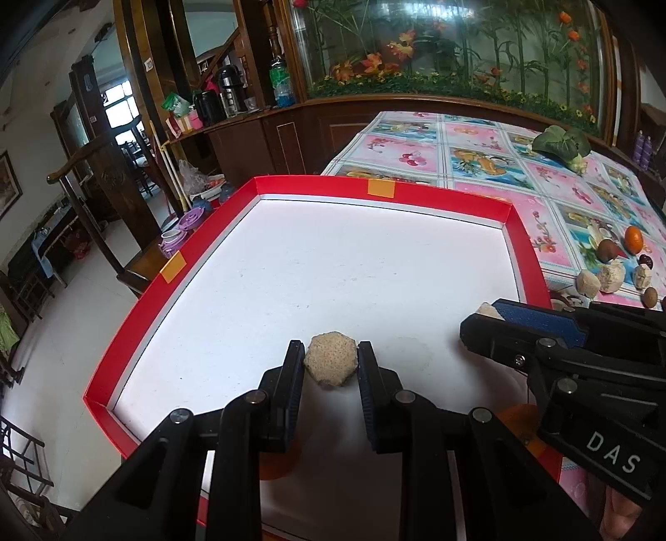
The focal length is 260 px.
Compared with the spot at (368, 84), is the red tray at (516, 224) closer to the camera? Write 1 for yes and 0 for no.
1
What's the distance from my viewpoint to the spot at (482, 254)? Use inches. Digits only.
7.1
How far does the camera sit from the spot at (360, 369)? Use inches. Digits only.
4.0
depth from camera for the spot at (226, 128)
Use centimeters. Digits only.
123.0
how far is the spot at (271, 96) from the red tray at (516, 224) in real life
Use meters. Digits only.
1.517
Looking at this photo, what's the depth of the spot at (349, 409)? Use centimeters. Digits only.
11.7
